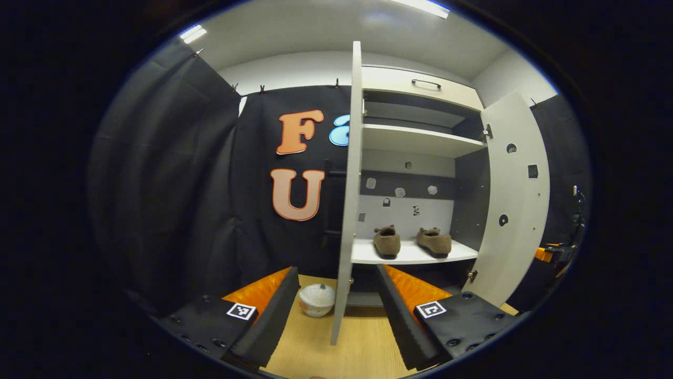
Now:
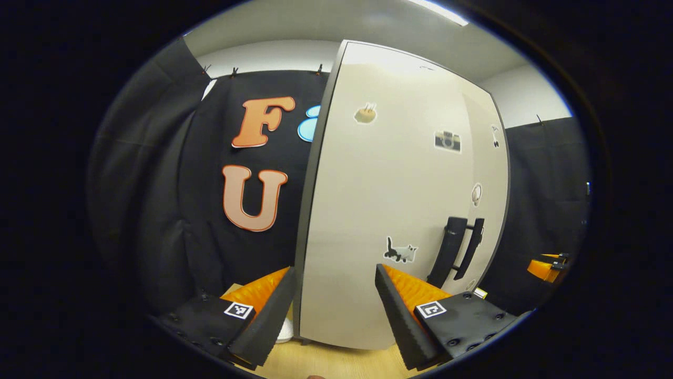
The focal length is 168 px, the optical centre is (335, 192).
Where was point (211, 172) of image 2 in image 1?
[260, 176]
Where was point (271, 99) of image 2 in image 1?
[302, 113]
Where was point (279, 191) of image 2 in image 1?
[320, 186]
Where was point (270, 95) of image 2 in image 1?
[300, 109]
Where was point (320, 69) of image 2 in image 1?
[338, 83]
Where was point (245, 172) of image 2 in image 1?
[291, 173]
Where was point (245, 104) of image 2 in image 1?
[281, 118]
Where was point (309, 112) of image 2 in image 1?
[336, 122]
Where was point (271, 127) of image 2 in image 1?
[307, 136]
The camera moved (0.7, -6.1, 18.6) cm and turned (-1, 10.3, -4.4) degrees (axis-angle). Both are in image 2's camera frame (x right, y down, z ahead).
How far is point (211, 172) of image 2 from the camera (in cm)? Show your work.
In image 1: (260, 176)
Lens distortion: too large to triangulate
Depth by eye: about 70.5 cm
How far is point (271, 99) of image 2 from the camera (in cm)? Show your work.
In image 1: (302, 113)
Lens distortion: too large to triangulate
Depth by eye: about 73.1 cm
